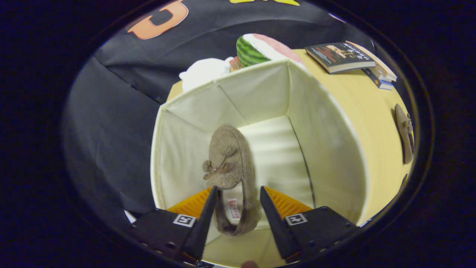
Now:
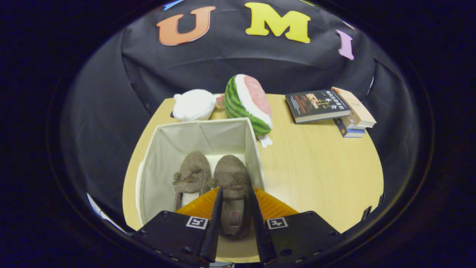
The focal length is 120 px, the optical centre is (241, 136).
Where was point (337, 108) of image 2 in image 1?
[364, 59]
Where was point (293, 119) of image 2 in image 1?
[325, 70]
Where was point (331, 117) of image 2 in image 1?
[362, 66]
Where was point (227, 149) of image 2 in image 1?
[266, 112]
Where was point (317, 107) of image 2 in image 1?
[344, 56]
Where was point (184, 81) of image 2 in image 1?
[186, 61]
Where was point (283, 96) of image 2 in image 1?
[303, 50]
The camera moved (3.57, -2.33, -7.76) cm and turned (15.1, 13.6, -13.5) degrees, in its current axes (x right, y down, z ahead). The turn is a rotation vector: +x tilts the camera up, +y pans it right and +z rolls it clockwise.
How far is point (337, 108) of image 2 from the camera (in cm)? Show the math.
Same point in image 1: (364, 59)
Lens distortion: too large to triangulate
Depth by eye ≈ 36.1 cm
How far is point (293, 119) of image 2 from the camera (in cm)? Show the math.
Same point in image 1: (325, 70)
Lens distortion: too large to triangulate
Depth by eye ≈ 46.1 cm
